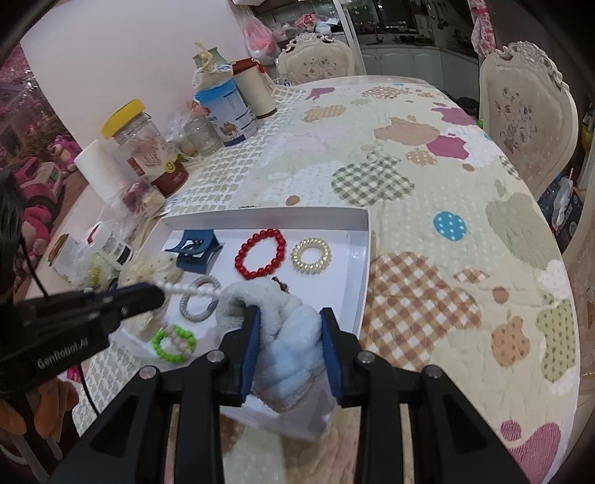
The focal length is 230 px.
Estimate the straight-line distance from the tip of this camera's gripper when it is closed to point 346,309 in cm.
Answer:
8.4

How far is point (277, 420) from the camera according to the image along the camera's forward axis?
0.506 feet

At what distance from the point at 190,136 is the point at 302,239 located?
1.605ft

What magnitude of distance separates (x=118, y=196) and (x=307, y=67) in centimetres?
130.9

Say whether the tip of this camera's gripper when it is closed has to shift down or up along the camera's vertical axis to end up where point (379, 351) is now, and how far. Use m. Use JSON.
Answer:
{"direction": "down", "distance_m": 0.043}

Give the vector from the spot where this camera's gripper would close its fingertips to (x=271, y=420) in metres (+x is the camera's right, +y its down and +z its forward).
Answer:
(-0.014, 0.103, 0.026)

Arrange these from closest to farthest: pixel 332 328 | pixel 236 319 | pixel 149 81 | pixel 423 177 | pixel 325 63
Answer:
1. pixel 332 328
2. pixel 236 319
3. pixel 423 177
4. pixel 149 81
5. pixel 325 63

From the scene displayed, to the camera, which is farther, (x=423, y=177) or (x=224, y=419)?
(x=423, y=177)

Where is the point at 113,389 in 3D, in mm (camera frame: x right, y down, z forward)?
(-257, 200, 220)

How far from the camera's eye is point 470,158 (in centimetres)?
24.3

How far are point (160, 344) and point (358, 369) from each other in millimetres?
259

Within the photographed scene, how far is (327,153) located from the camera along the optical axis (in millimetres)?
351

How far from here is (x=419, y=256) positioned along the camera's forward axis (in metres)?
0.198

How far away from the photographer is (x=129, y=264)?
0.297m

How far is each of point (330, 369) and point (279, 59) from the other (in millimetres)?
1537

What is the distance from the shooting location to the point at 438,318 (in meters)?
0.159

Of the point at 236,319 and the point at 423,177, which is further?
the point at 423,177

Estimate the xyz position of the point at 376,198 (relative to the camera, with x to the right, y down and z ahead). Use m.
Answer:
(0.110, -0.069, 0.260)

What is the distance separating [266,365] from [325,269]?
138mm

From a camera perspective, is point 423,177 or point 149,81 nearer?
point 423,177

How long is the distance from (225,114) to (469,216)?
0.529 metres

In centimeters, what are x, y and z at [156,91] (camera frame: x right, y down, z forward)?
(-42.1, -52.8, 50.4)

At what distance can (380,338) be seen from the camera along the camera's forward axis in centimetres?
17.0

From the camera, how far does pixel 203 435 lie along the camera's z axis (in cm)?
4.1

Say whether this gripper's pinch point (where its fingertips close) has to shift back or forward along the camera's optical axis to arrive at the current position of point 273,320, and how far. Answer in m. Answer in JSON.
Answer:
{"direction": "back", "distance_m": 0.018}

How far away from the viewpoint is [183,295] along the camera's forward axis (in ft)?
0.861

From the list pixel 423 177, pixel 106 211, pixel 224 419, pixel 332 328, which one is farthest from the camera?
pixel 106 211
